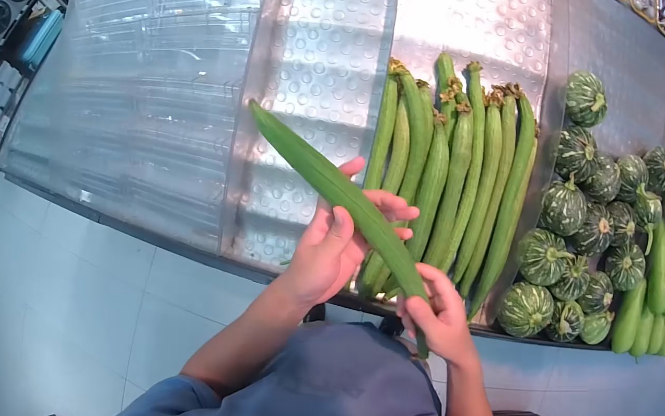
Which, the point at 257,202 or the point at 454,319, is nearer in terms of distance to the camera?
the point at 454,319

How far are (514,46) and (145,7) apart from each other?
82.7cm

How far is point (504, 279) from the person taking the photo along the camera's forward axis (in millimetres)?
587

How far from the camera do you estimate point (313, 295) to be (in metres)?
0.328

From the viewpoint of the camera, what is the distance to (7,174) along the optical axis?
877 mm

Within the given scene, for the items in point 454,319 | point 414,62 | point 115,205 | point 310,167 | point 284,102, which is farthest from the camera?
point 115,205

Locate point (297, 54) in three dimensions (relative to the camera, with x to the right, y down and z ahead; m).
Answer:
(-0.064, -0.301, 0.579)

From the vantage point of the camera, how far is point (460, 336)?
36.0 cm

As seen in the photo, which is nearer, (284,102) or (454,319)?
(454,319)

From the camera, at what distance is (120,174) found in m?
0.694

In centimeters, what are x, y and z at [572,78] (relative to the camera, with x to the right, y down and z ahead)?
(44.4, -22.9, 42.7)

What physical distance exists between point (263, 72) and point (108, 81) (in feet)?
1.466

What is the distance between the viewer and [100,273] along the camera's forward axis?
1.619m

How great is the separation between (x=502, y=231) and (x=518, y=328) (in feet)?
0.655

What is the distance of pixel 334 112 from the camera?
602mm

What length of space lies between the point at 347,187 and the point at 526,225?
460 mm

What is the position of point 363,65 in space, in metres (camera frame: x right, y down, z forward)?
(0.062, -0.270, 0.569)

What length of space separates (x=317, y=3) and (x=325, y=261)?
0.505 meters

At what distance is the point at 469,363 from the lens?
0.367 metres

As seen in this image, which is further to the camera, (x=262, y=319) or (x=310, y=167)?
(x=262, y=319)

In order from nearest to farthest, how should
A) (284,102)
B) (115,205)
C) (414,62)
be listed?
(414,62) < (284,102) < (115,205)

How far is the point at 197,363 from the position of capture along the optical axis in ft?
1.207

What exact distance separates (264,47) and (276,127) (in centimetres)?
40.5
